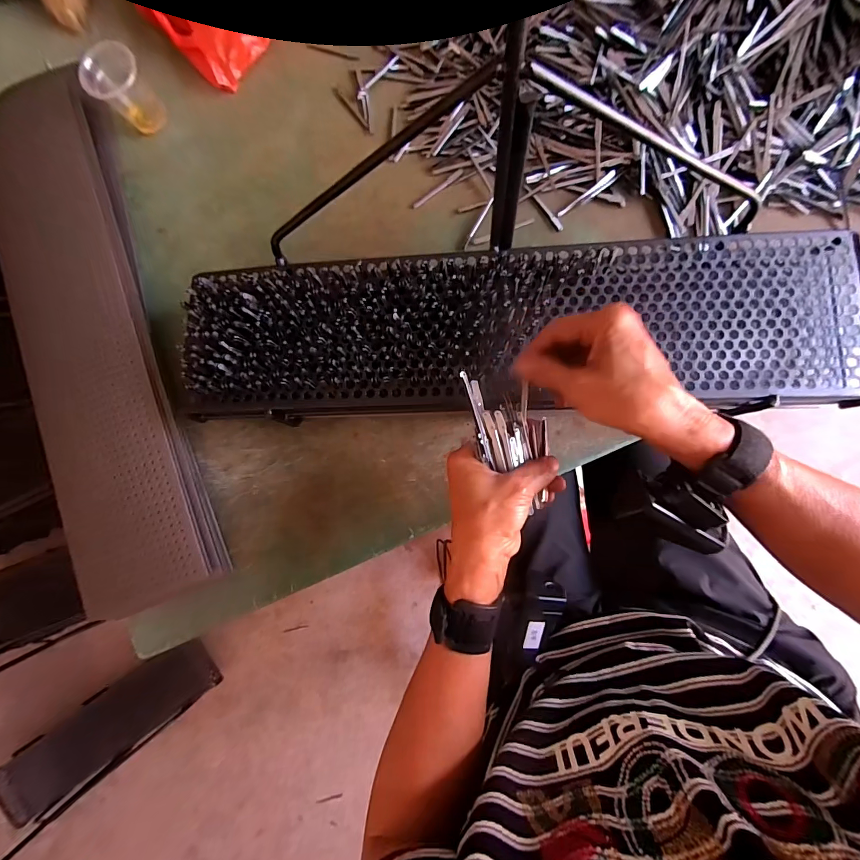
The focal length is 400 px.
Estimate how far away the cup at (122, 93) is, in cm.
47.8
